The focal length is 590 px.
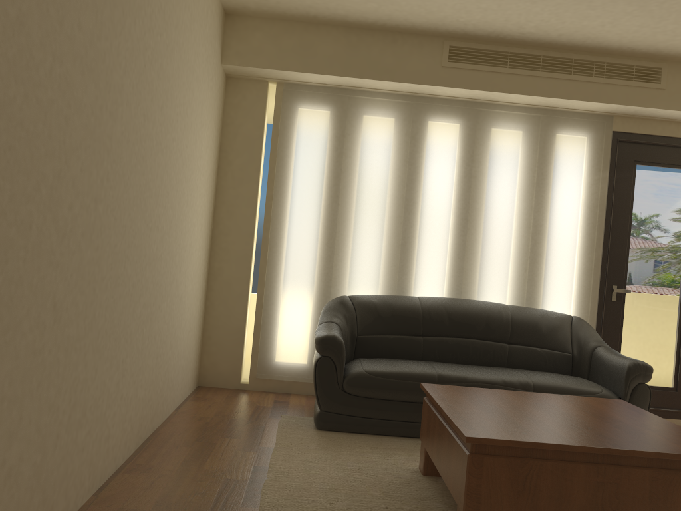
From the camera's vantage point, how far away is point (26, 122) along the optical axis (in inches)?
69.1

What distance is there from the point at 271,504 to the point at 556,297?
3.26 meters

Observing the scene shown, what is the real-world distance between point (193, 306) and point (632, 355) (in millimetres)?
3736

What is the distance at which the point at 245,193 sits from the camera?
4.94 m

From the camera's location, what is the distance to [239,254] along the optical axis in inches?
194

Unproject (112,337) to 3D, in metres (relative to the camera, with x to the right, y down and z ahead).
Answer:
(-1.04, 0.37, 2.69)

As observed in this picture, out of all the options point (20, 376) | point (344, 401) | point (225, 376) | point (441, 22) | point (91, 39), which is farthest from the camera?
point (225, 376)

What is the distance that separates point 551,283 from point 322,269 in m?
1.95

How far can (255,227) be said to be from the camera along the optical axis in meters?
4.97

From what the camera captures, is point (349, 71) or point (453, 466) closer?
point (453, 466)

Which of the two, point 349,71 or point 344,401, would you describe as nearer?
point 344,401

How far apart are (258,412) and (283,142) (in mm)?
2199

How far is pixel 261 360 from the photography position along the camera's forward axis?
4.92 m

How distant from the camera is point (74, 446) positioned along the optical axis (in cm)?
236

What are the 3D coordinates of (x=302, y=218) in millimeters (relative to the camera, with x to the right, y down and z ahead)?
(-315, -309, 4941)

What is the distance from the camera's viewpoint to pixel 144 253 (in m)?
3.07

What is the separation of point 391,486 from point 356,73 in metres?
3.11

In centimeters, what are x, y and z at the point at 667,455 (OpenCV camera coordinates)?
(132, 81, 238)

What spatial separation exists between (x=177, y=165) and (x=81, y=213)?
1429mm

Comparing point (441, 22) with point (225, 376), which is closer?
point (441, 22)

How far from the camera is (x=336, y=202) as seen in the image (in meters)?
4.95

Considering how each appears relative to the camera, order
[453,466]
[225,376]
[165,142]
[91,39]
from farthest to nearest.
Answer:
[225,376] → [165,142] → [453,466] → [91,39]

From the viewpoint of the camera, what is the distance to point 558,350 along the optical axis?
15.0ft
